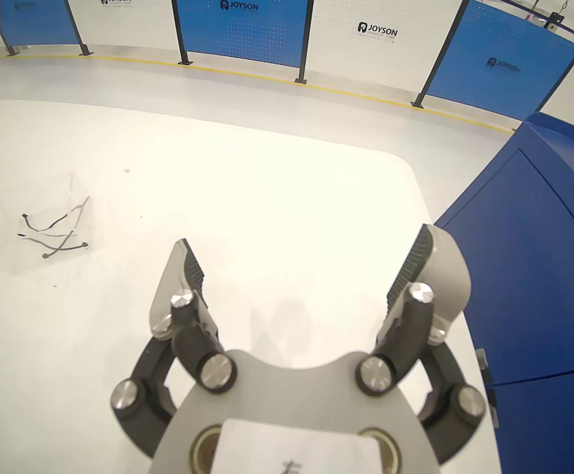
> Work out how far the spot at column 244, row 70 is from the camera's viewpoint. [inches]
The depth is 101.9 in.
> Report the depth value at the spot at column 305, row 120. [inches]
The depth is 78.7 in.
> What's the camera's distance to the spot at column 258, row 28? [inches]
88.1 in from the camera.
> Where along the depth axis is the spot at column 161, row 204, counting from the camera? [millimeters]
285 mm.
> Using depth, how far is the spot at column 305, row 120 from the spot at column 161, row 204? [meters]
Close to 1.992 m.
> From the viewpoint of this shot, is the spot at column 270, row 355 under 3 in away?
nope
